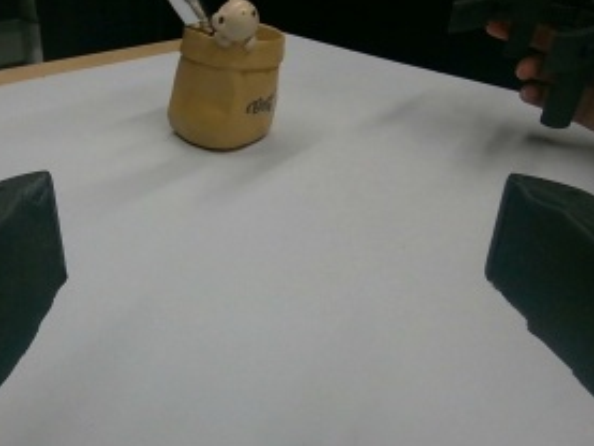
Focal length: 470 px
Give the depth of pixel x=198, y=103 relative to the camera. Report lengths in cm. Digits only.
31.8
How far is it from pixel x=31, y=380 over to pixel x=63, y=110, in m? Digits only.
0.267
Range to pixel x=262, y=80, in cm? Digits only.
32.5
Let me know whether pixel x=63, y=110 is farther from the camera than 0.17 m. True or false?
True.
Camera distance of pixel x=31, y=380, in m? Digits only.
0.159
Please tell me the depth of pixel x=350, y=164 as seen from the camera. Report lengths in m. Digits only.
0.359
